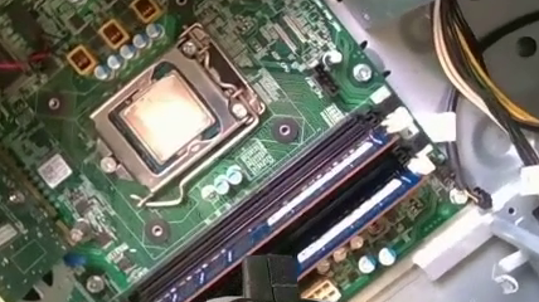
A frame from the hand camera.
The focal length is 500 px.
Is the CPU socket too wide to fit in a gripper that opens to 0.11m? Answer yes or no.
=> no
camera frame: the location of the CPU socket seen at column 189, row 107 relative to the green motherboard seen at column 149, row 61, as left/right, up/down, forward/back distances? Measure in metres. Roughly is fine. Count left and up and forward as positive.
=> -0.02, -0.02, 0.00
